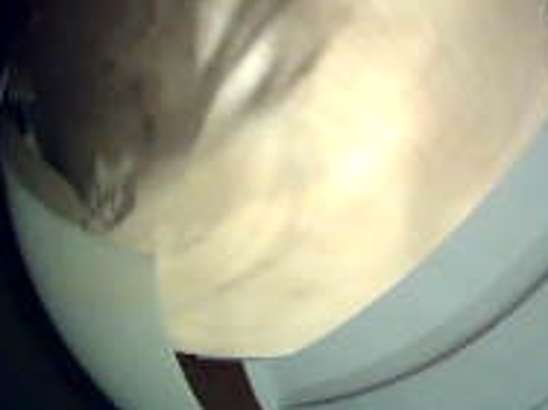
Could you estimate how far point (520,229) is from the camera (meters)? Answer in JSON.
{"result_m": 0.342}

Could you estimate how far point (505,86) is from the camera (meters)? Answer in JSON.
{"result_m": 0.066}

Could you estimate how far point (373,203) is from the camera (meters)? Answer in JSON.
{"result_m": 0.121}

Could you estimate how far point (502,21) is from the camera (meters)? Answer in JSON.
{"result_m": 0.038}

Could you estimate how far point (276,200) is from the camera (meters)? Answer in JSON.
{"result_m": 0.107}

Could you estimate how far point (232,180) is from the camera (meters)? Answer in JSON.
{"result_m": 0.096}

